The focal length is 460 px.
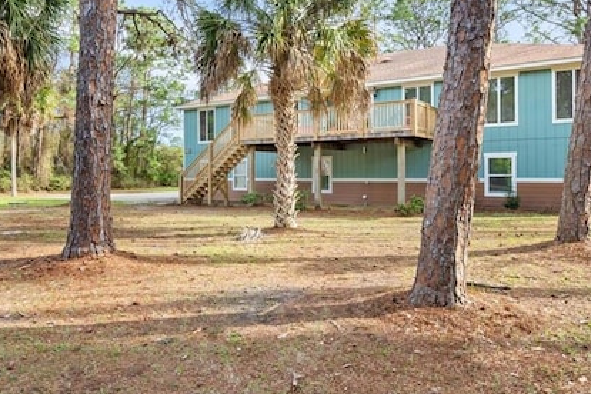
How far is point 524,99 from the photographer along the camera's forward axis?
14.6 m

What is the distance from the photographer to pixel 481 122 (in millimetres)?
3851

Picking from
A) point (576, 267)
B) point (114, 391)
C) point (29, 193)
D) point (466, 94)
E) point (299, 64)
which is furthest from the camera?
point (29, 193)

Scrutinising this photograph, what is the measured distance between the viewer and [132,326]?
406cm

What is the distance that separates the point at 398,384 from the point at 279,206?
7.58 m

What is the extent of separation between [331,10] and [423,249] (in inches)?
263

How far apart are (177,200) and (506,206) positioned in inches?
520

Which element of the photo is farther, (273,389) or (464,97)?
(464,97)

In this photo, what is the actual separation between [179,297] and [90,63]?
3279 millimetres

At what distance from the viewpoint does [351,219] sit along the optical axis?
12.9m

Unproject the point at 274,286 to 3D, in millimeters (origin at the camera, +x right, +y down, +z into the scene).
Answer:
(-245, 1027, 5370)

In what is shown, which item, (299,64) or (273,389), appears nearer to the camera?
(273,389)

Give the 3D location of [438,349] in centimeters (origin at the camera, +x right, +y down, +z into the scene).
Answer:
(105, 111, 344)

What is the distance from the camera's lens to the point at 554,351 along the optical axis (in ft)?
11.2

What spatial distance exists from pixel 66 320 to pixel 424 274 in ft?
10.8

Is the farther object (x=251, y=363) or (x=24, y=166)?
(x=24, y=166)

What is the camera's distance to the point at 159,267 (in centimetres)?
625

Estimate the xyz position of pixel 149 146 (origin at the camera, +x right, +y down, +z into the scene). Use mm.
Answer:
(-11269, -3948, 34822)

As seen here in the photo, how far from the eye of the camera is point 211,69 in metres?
9.13

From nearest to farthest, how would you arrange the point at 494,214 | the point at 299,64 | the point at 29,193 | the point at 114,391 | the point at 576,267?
the point at 114,391 → the point at 576,267 → the point at 299,64 → the point at 494,214 → the point at 29,193

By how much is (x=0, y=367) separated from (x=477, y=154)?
398 centimetres

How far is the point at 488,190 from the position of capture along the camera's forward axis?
15.3 m

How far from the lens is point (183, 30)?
1225 centimetres
